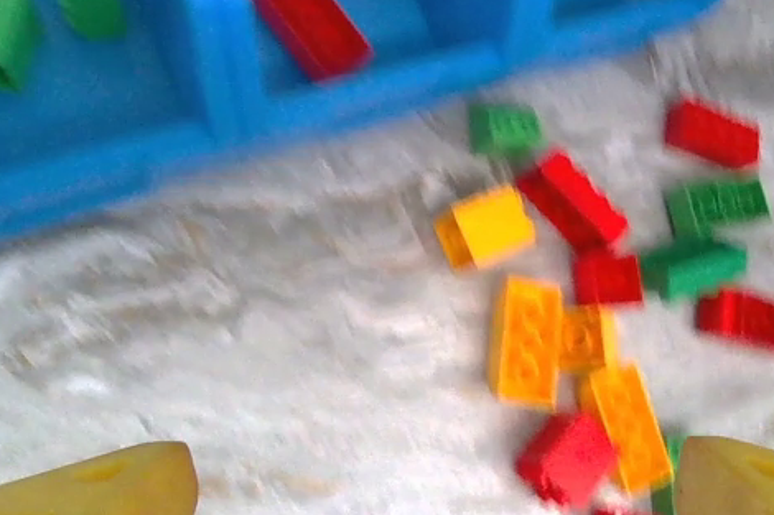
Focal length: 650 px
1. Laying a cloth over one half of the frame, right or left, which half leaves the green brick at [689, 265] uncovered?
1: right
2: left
2
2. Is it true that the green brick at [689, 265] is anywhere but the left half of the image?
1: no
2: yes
2
